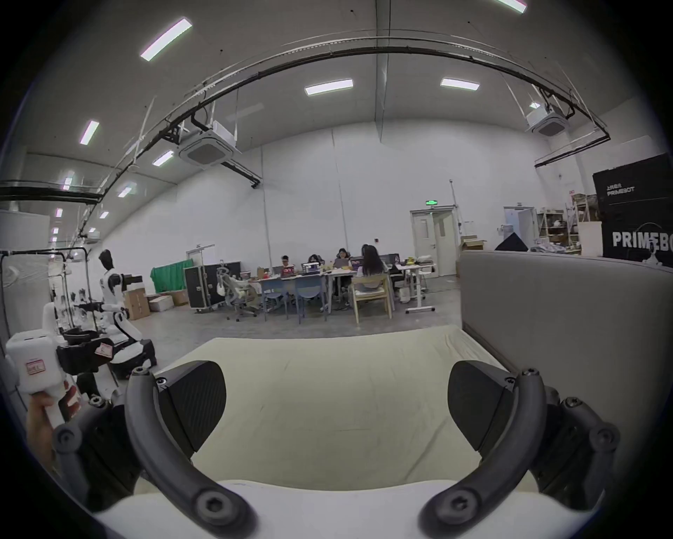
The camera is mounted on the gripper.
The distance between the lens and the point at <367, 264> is 287.0 cm.
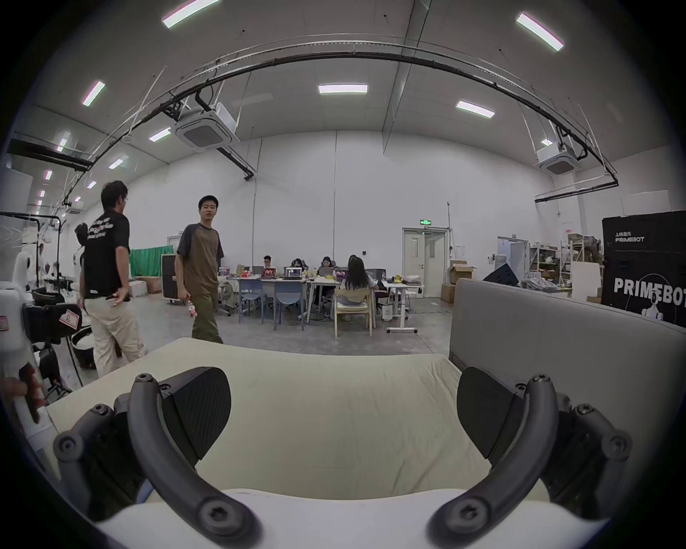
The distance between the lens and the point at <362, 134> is 579.7 cm.
